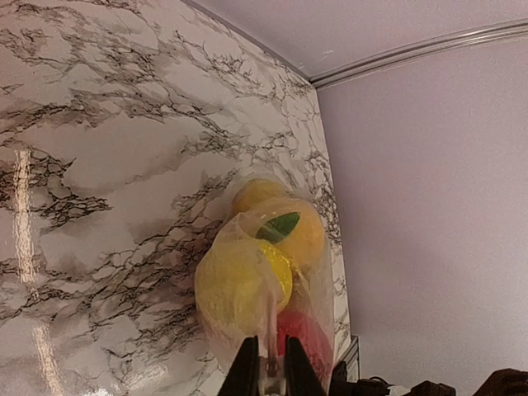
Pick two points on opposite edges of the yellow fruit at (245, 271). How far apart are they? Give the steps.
Actual size ≈ 6.2 cm
Endpoints: (231, 324), (255, 239)
Apparent size = √((255 - 231)² + (324 - 239)²) = 88 px
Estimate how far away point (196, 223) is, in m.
0.32
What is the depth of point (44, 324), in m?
0.16
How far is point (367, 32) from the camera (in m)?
0.53
